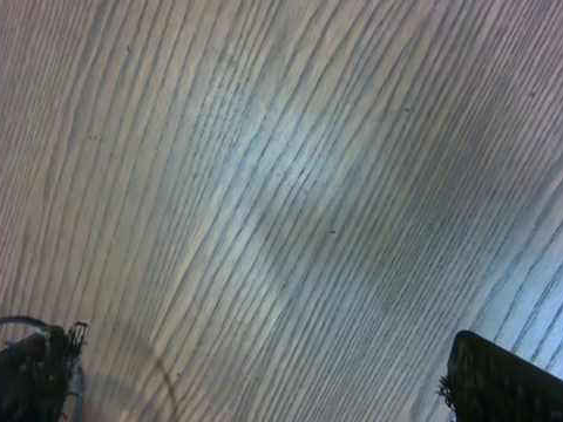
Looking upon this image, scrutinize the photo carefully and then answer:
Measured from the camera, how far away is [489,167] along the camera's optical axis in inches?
8.17

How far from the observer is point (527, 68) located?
199 millimetres

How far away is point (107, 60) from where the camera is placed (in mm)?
240

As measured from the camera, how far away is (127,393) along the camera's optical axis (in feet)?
0.869

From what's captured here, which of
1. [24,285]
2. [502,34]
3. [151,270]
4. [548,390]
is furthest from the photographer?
[24,285]

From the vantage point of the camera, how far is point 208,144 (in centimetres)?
23.4

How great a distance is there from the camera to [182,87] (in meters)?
0.233

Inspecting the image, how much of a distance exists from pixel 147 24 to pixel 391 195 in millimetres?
182

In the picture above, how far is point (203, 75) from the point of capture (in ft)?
0.755

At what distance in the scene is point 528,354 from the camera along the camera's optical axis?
0.214 m

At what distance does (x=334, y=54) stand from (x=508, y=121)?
9.9cm

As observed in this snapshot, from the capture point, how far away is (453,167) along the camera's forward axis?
211mm

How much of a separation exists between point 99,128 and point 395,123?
0.187 metres

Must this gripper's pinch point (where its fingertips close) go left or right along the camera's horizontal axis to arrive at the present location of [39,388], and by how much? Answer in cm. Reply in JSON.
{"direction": "left", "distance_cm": 4.6}

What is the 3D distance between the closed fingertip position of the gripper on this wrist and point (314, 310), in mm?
143

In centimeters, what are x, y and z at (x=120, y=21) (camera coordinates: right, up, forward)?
(-10.3, 12.1, 23.6)

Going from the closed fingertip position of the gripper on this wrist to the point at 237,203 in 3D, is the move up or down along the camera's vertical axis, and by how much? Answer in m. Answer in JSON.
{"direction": "up", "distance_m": 0.039}

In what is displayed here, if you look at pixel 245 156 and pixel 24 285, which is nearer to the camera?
pixel 245 156

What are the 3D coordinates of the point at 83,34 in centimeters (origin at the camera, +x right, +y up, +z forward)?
(-12.9, 11.5, 24.2)

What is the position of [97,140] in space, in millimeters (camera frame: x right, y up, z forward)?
(-122, 47, 248)

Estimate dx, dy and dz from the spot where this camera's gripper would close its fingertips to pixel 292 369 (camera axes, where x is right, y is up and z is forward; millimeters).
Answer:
(11, -66, 145)

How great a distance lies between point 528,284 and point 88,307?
0.908 ft

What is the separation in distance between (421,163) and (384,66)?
0.058m

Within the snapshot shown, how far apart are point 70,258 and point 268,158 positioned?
15.8cm

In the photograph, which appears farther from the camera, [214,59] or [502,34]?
[214,59]

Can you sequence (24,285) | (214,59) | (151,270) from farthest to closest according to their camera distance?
(24,285) > (151,270) > (214,59)

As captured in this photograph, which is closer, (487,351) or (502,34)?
(487,351)
